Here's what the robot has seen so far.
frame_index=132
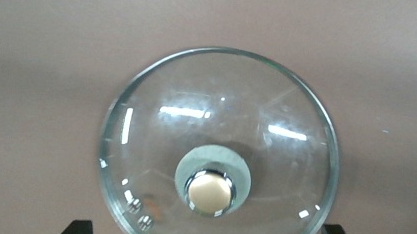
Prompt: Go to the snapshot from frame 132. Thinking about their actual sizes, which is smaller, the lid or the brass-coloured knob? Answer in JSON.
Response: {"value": "brass-coloured knob"}

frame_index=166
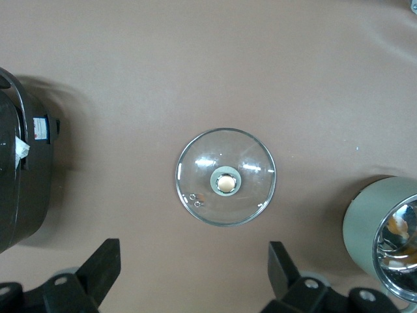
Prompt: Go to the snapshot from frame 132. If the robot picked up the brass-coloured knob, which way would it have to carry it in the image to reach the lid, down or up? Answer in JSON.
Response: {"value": "up"}

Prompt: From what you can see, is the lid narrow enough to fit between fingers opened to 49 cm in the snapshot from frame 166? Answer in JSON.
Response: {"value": true}

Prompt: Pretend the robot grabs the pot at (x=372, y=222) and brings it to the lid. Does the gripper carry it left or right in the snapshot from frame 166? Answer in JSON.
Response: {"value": "left"}

